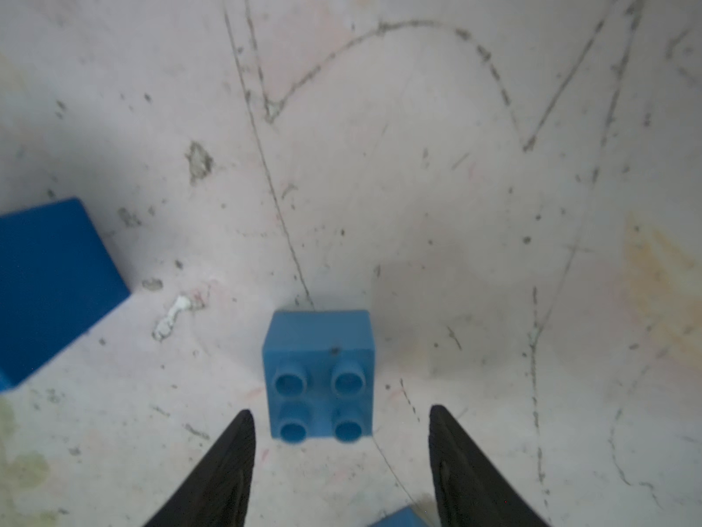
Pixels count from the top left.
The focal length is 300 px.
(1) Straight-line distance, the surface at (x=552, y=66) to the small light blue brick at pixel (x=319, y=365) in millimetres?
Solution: 96
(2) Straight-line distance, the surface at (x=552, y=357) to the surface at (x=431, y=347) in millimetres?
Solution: 45
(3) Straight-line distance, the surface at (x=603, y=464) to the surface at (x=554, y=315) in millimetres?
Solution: 81
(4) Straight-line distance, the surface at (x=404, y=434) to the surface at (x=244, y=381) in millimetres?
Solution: 67
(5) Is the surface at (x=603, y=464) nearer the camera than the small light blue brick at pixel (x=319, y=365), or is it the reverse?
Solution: small light blue brick at pixel (x=319, y=365)
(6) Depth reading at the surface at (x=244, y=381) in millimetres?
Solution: 108
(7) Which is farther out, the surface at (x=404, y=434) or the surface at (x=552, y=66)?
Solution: surface at (x=404, y=434)
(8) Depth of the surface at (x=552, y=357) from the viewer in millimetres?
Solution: 112
